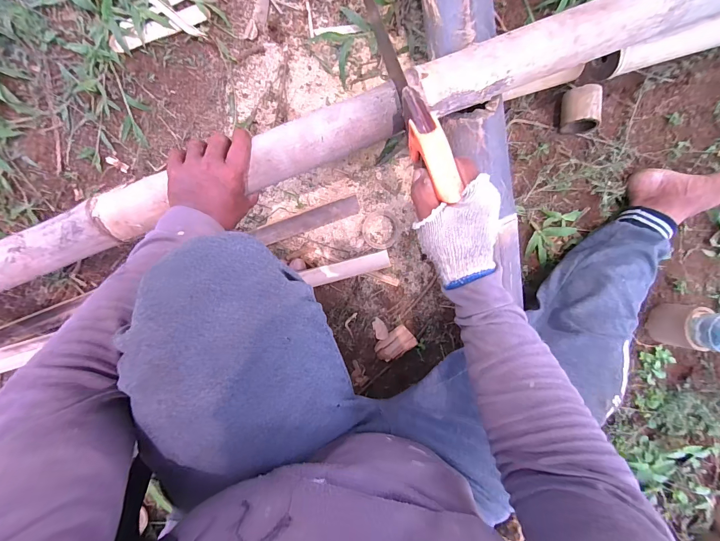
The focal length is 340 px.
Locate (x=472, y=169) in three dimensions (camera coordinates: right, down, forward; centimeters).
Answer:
(11.2, -10.1, 33.9)

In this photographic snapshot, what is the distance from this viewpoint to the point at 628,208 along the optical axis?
62.4cm

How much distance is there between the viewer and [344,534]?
0.698 feet

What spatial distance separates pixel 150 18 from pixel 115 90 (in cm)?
12.8

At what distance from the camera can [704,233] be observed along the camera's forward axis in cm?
67.7

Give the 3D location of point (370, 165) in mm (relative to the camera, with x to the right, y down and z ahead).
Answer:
(19, -189, 613)

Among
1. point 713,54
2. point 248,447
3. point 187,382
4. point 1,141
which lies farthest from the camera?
point 713,54

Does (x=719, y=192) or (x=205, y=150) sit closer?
(x=205, y=150)

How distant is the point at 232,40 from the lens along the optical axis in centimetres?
58.0

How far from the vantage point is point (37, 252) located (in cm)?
45.1

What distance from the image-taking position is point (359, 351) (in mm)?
630

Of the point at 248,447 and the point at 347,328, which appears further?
the point at 347,328

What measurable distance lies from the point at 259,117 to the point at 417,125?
13.86 inches

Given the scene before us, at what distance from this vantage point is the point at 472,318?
0.337m

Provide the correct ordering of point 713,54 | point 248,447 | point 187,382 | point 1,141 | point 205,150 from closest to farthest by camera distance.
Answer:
point 187,382 → point 248,447 → point 205,150 → point 1,141 → point 713,54

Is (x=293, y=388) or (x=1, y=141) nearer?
(x=293, y=388)

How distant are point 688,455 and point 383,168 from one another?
809 millimetres

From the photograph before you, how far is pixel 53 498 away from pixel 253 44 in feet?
2.131

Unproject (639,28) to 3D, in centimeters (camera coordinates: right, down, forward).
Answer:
(36.0, -31.1, 43.8)

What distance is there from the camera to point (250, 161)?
436 millimetres

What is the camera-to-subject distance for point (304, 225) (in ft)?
1.913

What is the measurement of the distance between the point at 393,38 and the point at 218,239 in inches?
21.82

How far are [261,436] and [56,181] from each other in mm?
589
